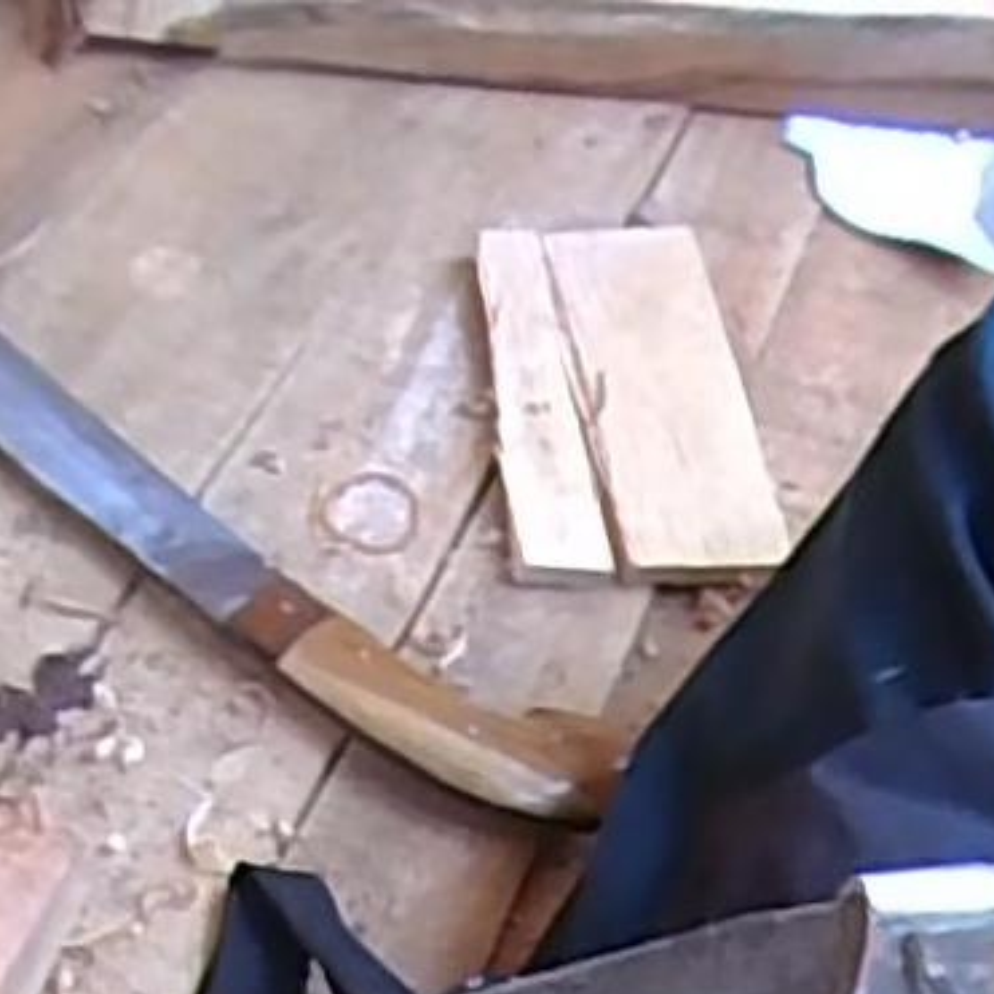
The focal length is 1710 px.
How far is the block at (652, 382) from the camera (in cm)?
66.9
